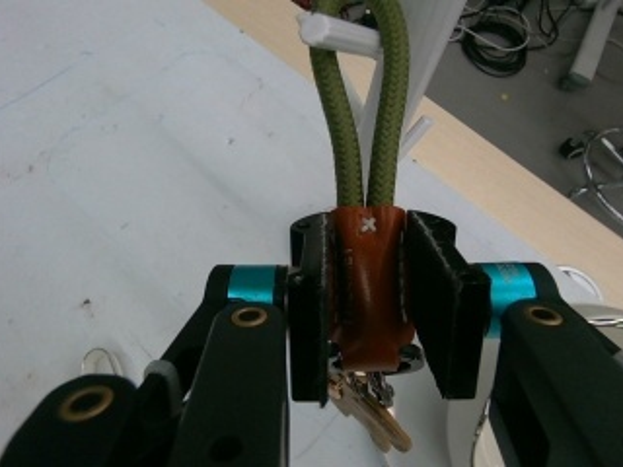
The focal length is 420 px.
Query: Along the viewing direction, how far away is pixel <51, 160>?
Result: Somewhere near 31.4 centimeters.
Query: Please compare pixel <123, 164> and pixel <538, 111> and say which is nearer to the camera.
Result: Closer: pixel <123, 164>
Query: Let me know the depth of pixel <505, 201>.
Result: Estimated at 35.9 centimeters.
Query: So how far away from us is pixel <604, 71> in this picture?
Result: 136.4 centimeters or so.
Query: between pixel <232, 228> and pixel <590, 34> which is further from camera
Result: Pixel <590, 34> is deeper.
